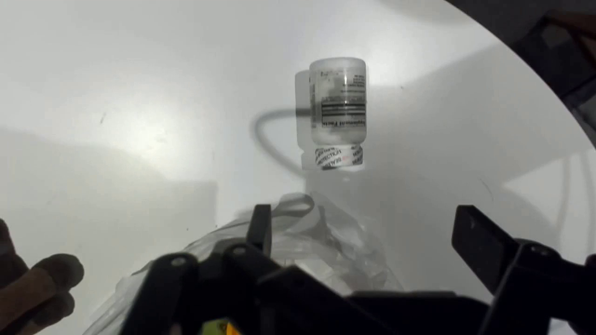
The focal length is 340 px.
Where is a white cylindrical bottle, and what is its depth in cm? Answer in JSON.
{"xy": [338, 73], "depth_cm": 26.3}
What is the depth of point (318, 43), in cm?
30.1
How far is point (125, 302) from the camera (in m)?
0.282
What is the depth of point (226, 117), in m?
0.302
